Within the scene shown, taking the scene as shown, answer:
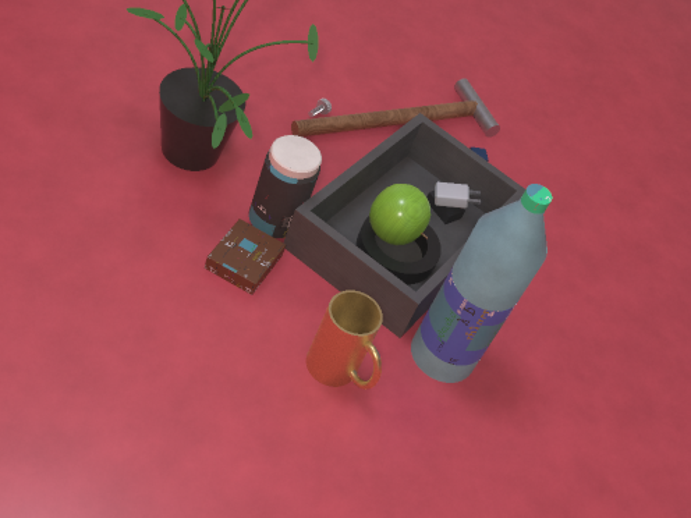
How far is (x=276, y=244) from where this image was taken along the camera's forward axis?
4.362ft

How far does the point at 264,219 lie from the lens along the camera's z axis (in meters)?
1.341

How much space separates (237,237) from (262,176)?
8.5 centimetres

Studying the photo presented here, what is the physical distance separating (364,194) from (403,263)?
0.148 meters

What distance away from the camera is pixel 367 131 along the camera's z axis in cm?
155.4

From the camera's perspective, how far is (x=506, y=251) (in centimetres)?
111.5

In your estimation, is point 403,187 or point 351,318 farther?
point 403,187

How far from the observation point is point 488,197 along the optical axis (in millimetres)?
1487

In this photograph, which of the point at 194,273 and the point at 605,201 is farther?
the point at 605,201

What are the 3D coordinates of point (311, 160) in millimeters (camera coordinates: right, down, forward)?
(-43, -124, 1288)

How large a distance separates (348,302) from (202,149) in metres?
0.312

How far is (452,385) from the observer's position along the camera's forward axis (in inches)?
50.92

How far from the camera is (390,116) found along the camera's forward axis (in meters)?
1.555

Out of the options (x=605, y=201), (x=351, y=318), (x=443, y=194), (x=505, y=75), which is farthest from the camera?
(x=505, y=75)

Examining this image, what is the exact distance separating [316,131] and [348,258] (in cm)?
28.0

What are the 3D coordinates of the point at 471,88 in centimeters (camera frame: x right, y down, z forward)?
(20.5, -27.9, 165.2)

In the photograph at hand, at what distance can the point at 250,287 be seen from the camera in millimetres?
1289
